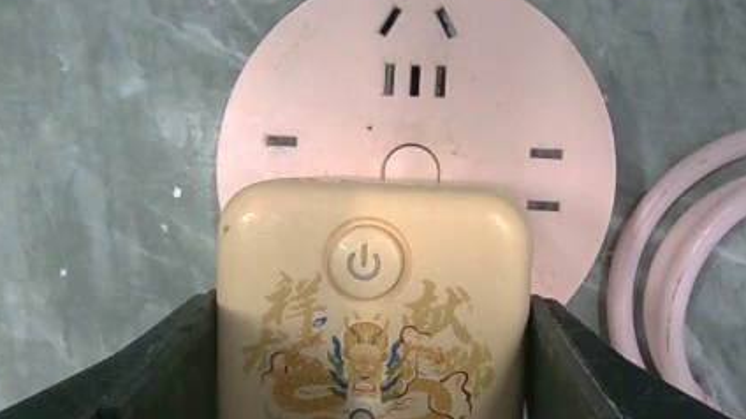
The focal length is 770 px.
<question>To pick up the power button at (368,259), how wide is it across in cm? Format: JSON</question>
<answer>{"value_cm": 1.3}</answer>
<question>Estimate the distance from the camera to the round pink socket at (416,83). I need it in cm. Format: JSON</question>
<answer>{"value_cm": 18.8}</answer>
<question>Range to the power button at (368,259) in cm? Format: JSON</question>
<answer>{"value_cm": 13.1}</answer>
